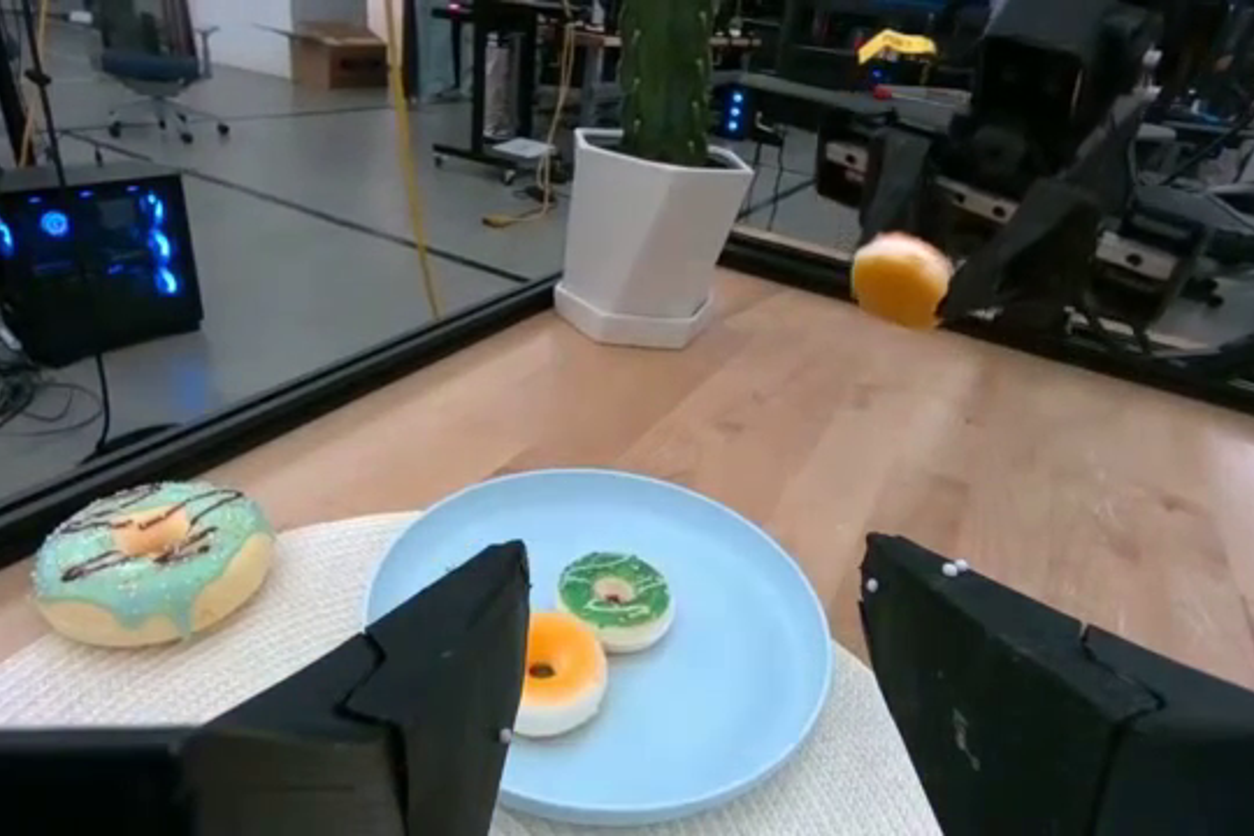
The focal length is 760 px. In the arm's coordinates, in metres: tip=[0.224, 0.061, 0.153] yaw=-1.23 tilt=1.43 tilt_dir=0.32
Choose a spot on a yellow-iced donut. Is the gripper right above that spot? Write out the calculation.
Yellow-iced donut: pixel (563, 686)
Where the gripper would land: below the picture
Gap right in the picture ≈ -0.010 m
Gap up in the picture ≈ 0.107 m
Picture right, in the arm's axes = (cos(yaw), sin(yaw)) = (cos(-1.23), sin(-1.23)) = (0.334, -0.942)
Picture up, in the arm's axes = (-sin(yaw), cos(yaw)) = (0.942, 0.334)
Move = gap right * picture right + gap up * picture up = -0.010 * (0.334, -0.942) + 0.107 * (0.942, 0.334) = (0.097, 0.045) m
Goal = tip + move = (0.224, 0.061) + (0.097, 0.045) = (0.321, 0.106) m
Length of the move = sqrt(0.097^2 + 0.045^2) = 0.107 m
Lined up (within 0.02 m)? 0.107 >= 0.02, so no
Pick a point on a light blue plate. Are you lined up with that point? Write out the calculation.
Light blue plate: pixel (714, 700)
Where the gripper would land: below the picture
Gap right in the picture ≈ 0.051 m
Gap up in the picture ≈ 0.122 m
Picture right, in the arm's axes = (cos(yaw), sin(yaw)) = (cos(-1.23), sin(-1.23)) = (0.334, -0.942)
Picture up, in the arm's axes = (-sin(yaw), cos(yaw)) = (0.942, 0.334)
Move = gap right * picture right + gap up * picture up = 0.051 * (0.334, -0.942) + 0.122 * (0.942, 0.334) = (0.132, -0.007) m
Goal = tip + move = (0.224, 0.061) + (0.132, -0.007) = (0.356, 0.054) m
Length of the move = sqrt(0.132^2 + (-0.007)^2) = 0.132 m
Lined up (within 0.02 m)? 0.132 >= 0.02, so no
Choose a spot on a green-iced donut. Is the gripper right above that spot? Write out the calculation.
Green-iced donut: pixel (616, 595)
Where the gripper would land: below the picture
Gap right in the picture ≈ 0.009 m
Gap up in the picture ≈ 0.158 m
Picture right, in the arm's axes = (cos(yaw), sin(yaw)) = (cos(-1.23), sin(-1.23)) = (0.334, -0.942)
Picture up, in the arm's axes = (-sin(yaw), cos(yaw)) = (0.942, 0.334)
Move = gap right * picture right + gap up * picture up = 0.009 * (0.334, -0.942) + 0.158 * (0.942, 0.334) = (0.152, 0.044) m
Goal = tip + move = (0.224, 0.061) + (0.152, 0.044) = (0.376, 0.105) m
Length of the move = sqrt(0.152^2 + 0.044^2) = 0.158 m
Lined up (within 0.02 m)? 0.158 >= 0.02, so no
